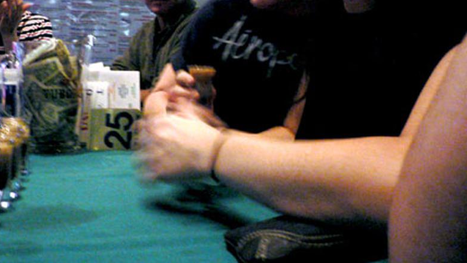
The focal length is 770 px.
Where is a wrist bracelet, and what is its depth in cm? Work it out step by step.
Position in the image: (217, 151)
Edges: (211, 178), (223, 127)
Span in the image = sqrt((223 - 211)**2 + (178 - 127)**2) = 52 px
Real span ~ 6.6 cm
Depth = focal length * real span / span in the image = 770 * 6.6 / 52 = 97.7 cm
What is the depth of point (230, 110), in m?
1.448
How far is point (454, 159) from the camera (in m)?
0.668
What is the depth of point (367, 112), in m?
1.204
